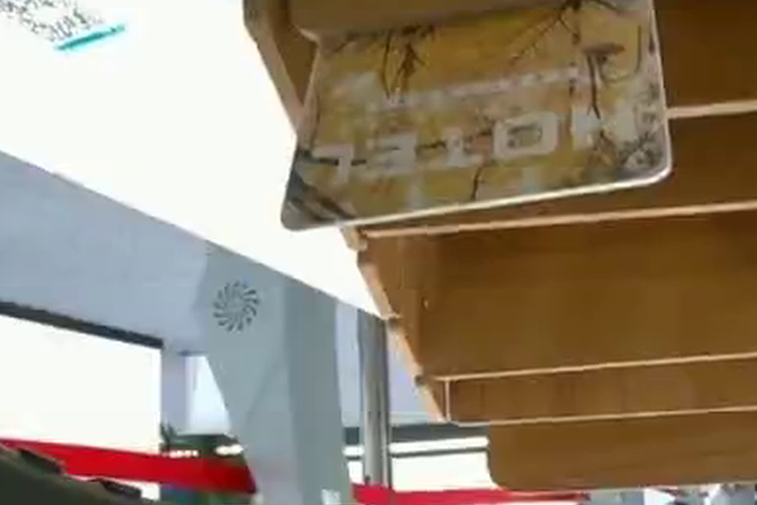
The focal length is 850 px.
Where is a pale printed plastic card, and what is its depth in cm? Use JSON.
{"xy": [486, 114], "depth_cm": 12.6}
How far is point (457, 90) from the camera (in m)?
0.129
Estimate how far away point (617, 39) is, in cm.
12.6
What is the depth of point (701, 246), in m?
0.217
